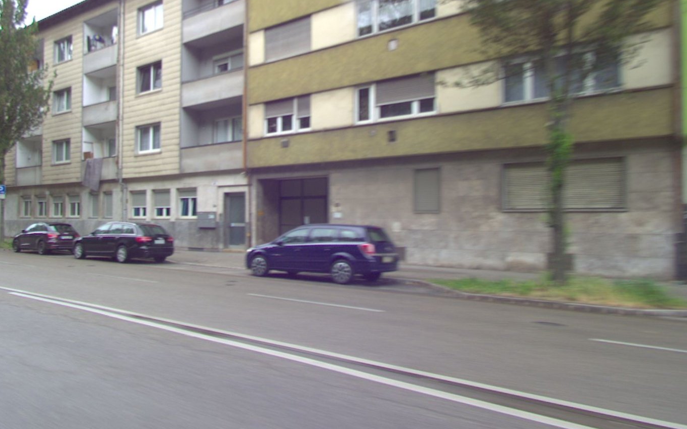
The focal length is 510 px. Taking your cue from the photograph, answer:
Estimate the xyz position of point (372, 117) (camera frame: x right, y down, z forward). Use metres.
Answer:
(0.95, -3.20, 17.21)

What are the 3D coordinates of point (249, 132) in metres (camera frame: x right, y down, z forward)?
(-3.82, -3.24, 20.12)

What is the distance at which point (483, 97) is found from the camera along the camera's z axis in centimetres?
1523

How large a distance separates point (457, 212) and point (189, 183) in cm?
1232

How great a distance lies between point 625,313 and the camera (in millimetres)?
9523

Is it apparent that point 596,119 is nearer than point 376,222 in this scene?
Yes

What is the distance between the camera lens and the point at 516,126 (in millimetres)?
14657

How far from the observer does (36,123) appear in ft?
77.7

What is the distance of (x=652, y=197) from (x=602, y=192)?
1.07 metres

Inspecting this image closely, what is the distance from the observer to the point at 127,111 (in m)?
24.5

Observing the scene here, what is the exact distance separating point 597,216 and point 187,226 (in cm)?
1607

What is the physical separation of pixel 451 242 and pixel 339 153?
481 cm

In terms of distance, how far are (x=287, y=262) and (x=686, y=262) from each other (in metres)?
9.47

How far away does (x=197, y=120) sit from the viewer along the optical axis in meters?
23.1

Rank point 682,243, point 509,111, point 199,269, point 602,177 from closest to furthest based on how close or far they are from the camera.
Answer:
point 682,243
point 602,177
point 509,111
point 199,269

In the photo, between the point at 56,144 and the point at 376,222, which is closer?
the point at 376,222

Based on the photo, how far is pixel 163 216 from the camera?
23520 millimetres

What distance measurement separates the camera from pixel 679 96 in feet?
41.9

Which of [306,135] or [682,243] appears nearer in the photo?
[682,243]

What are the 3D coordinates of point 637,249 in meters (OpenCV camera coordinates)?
(7.19, 0.84, 13.46)

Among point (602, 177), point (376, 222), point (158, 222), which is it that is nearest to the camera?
point (602, 177)

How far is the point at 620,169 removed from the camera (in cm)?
1382

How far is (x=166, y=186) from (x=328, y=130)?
949 centimetres
